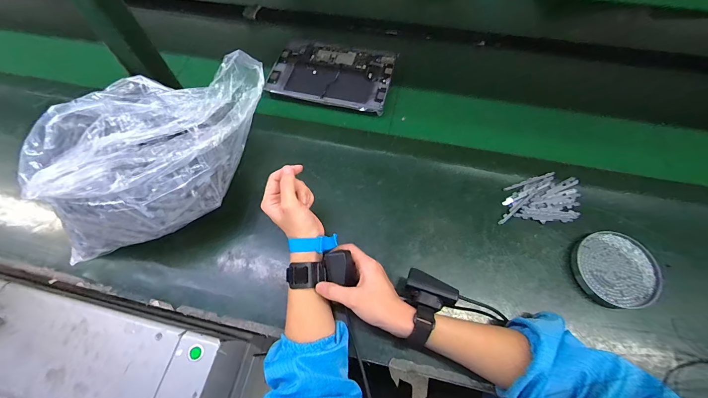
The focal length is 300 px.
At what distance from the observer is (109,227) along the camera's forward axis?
420 mm

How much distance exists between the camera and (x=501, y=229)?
50.5cm

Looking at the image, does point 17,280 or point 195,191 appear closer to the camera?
point 195,191

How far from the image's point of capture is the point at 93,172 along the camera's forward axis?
38.9cm

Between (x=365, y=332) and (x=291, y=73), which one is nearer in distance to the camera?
(x=365, y=332)

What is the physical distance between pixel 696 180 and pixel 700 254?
0.265 meters

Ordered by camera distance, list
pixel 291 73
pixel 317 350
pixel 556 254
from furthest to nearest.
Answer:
pixel 291 73, pixel 556 254, pixel 317 350

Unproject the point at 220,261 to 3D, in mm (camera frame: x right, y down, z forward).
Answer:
(-225, 106, 505)

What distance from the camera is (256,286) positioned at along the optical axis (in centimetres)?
48.2

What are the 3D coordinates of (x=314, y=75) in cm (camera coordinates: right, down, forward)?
(-8.4, -26.1, 63.5)

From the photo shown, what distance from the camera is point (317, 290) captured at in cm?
41.0

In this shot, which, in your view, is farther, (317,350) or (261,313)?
(261,313)

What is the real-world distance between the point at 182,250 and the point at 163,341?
144mm

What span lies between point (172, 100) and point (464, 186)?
49.8cm

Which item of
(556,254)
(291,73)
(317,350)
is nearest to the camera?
(317,350)

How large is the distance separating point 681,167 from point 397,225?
63.5cm

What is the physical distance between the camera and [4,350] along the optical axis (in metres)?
0.482

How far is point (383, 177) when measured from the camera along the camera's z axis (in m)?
0.548

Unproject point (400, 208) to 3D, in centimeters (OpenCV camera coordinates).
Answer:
(8.2, 1.6, 52.7)

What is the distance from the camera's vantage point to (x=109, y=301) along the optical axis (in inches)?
19.31

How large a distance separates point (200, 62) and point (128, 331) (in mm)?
574

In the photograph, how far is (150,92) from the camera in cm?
47.6

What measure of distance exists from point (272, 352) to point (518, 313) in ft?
1.178
